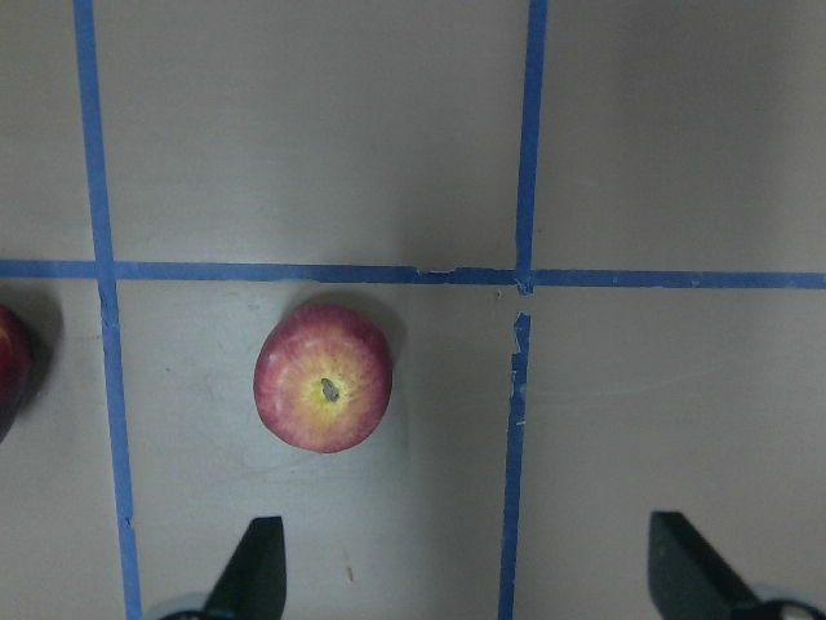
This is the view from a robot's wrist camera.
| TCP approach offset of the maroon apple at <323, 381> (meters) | 0.139 |
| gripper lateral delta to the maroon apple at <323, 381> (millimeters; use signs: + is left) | +60 |
